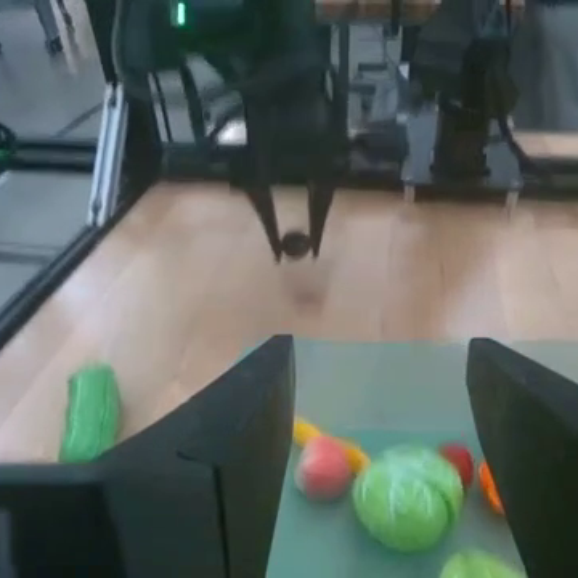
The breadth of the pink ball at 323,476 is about one inch.
